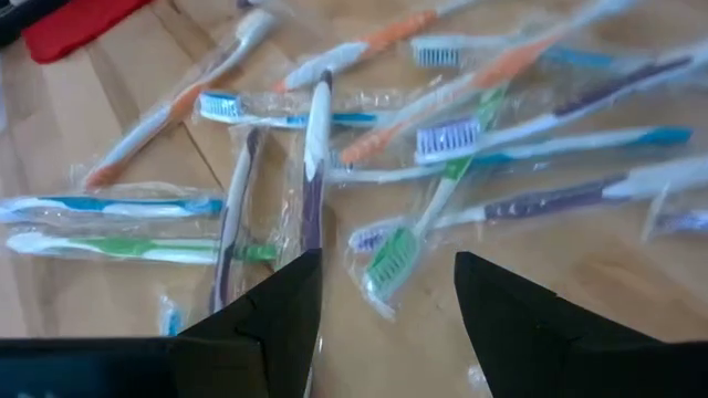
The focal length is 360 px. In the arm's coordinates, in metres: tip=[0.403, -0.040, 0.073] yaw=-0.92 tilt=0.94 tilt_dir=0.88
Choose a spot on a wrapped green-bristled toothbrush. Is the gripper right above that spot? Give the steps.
Wrapped green-bristled toothbrush: pixel (404, 238)
Where the gripper would land: (421, 312)
Error right in the image ~ -0.002 m
Error up in the image ~ 0.027 m
Image right, in the arm's axes = (cos(yaw), sin(yaw)) = (cos(-0.92), sin(-0.92)) = (0.606, -0.796)
Image up, in the arm's axes = (-sin(yaw), cos(yaw)) = (0.796, 0.606)
Move = error right * image right + error up * image up = -0.002 * (0.606, -0.796) + 0.027 * (0.796, 0.606) = (0.020, 0.018) m
Target = tip + move = (0.403, -0.040) + (0.020, 0.018) = (0.423, -0.022) m
Distance to move = sqrt(0.020**2 + 0.018**2) = 0.027 m
Lined up (within 0.02 m)? 0.027 >= 0.02, so no
